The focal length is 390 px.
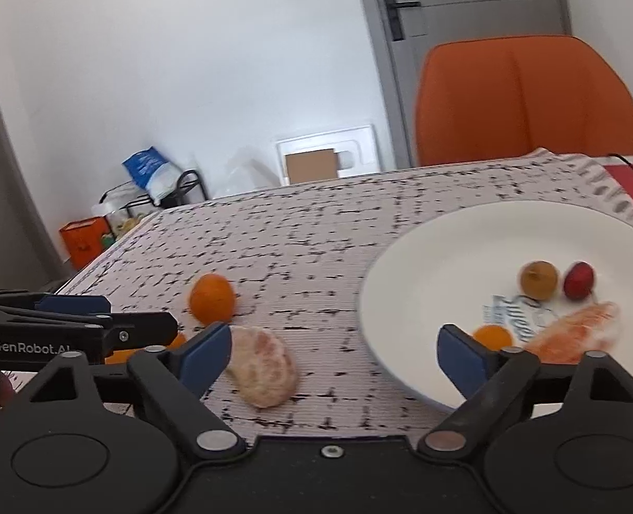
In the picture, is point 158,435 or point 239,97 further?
point 239,97

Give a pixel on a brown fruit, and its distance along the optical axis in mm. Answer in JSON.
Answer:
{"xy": [538, 279], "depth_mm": 219}

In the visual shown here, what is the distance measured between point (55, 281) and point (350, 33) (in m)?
2.573

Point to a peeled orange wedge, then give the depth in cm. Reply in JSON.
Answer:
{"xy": [574, 332], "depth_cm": 17.2}

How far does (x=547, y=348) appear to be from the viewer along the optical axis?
0.572 ft

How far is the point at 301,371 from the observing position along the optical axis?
0.798 ft

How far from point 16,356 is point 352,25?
1.679 metres

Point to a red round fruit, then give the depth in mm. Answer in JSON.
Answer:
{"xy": [578, 279], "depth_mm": 204}

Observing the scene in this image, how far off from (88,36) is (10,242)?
1.469m

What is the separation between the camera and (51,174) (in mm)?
2237

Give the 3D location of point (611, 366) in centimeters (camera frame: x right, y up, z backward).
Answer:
(6.9, -2.7, -7.0)

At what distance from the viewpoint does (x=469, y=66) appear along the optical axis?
63.4 cm

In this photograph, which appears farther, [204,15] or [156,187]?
[156,187]

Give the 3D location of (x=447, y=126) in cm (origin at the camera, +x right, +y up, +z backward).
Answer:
(23.2, 23.0, -63.6)

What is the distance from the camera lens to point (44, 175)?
224.2 centimetres

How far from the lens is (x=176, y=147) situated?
1942 mm

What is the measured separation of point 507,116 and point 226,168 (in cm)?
154.2

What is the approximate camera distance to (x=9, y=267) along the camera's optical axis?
81.39 inches

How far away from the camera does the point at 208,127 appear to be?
1843 mm

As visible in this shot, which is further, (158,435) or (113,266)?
(113,266)
